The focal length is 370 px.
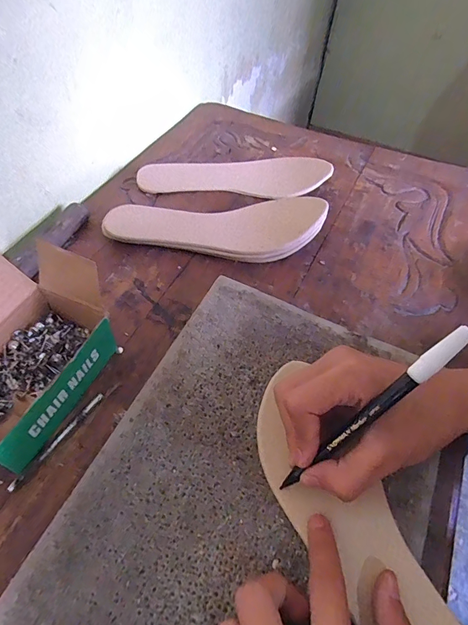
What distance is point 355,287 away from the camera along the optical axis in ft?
1.243

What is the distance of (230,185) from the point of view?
469 millimetres

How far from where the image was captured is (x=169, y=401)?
0.284 meters

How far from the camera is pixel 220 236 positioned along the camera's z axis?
39.2 cm

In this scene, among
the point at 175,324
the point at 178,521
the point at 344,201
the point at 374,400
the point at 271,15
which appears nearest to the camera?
the point at 374,400

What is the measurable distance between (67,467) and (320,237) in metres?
0.334

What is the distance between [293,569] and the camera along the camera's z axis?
22.7 cm

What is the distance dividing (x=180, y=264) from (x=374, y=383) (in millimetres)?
241

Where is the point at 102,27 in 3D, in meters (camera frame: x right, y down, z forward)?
(-0.137, -0.295, 0.384)

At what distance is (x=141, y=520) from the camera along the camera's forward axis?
0.781 feet

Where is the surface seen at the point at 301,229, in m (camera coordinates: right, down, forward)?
(0.069, -0.085, 0.379)

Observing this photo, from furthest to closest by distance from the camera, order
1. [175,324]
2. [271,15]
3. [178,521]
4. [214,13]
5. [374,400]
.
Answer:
[271,15] > [214,13] > [175,324] > [178,521] > [374,400]

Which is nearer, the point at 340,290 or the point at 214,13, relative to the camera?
the point at 340,290

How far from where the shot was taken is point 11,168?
35.9 centimetres

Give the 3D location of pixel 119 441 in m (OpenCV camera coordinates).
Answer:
(-0.082, 0.092, 0.266)

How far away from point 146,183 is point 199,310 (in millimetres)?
213

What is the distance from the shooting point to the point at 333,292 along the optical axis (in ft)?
1.235

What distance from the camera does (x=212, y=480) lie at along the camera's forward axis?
0.834 feet

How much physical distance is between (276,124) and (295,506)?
1.719 ft

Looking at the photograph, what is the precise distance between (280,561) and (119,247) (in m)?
0.319

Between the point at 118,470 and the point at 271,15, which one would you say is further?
the point at 271,15

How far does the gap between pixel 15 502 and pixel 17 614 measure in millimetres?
69

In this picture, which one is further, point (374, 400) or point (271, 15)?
point (271, 15)
